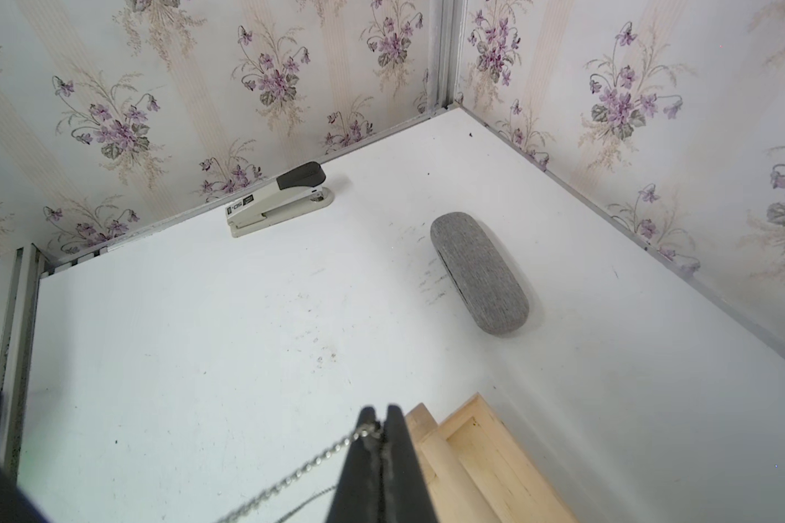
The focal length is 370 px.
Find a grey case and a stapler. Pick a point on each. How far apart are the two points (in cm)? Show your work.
Grey case: pixel (494, 297), depth ~ 40.5 cm
Stapler: pixel (295, 193), depth ~ 53.1 cm
Difference across the image ~ 26.7 cm
Depth difference = 53.1 - 40.5 = 12.6 cm
Total distance = sqrt(difference across the image**2 + depth difference**2) = sqrt(26.7**2 + 12.6**2) = 29.5 cm
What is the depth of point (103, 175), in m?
0.548
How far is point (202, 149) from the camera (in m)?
0.601
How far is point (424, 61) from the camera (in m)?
0.721
